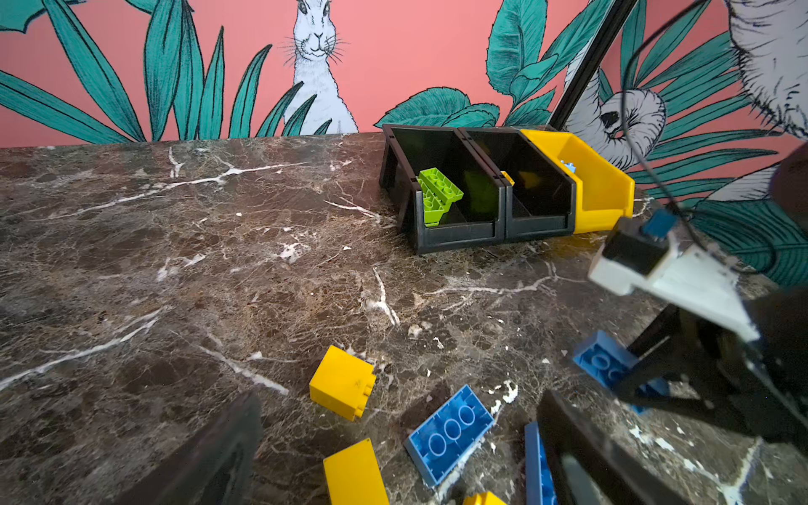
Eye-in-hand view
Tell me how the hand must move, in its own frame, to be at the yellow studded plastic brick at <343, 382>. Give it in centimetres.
Move the gripper 3.7 centimetres to the left, 9.4 centimetres down and 8.5 centimetres forward.
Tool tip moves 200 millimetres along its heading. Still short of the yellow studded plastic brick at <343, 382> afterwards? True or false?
false
